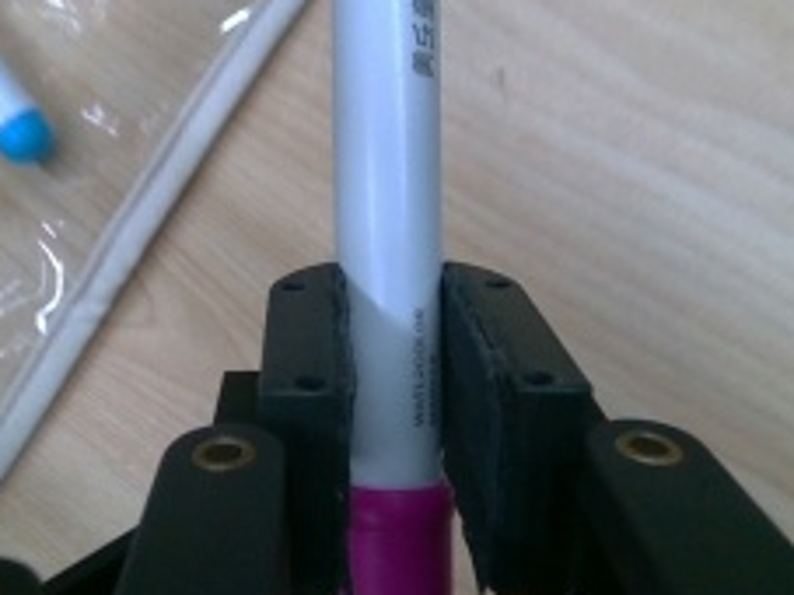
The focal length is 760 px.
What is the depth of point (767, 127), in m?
0.18
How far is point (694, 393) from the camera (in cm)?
17.8
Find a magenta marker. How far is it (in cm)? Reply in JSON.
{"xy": [383, 204], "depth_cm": 9.4}
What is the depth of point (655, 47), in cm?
19.1
